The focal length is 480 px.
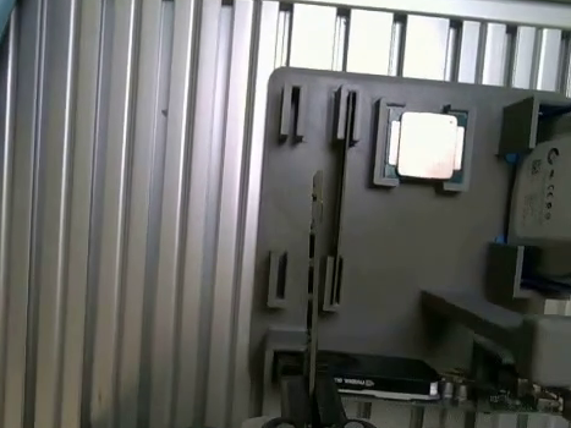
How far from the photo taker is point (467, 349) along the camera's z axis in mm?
338

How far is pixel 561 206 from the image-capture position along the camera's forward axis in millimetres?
283

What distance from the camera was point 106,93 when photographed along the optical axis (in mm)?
331

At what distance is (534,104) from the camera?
0.994 ft

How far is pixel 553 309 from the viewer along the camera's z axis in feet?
1.151

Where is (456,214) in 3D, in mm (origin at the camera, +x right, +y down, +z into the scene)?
(119, 1, 338)

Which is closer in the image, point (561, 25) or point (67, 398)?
point (67, 398)

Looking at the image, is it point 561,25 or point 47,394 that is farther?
point 561,25

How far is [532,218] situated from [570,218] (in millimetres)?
34

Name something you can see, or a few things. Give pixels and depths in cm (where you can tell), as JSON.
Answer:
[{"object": "processor chip", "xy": [424, 147], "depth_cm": 32.3}, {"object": "ribbed worktop", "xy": [124, 270], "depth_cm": 32.6}, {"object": "ram", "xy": [312, 273]}, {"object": "grey holder plate", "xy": [416, 259], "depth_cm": 33.6}]

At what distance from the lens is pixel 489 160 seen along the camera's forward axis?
0.341 metres

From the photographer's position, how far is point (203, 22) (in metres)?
0.334

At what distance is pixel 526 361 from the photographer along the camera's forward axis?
205mm

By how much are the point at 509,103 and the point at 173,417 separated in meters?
0.322

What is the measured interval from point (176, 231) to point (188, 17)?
145mm

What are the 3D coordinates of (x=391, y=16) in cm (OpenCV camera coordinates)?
(7.3, -13.6, 34.4)

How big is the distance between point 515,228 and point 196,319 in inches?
8.89
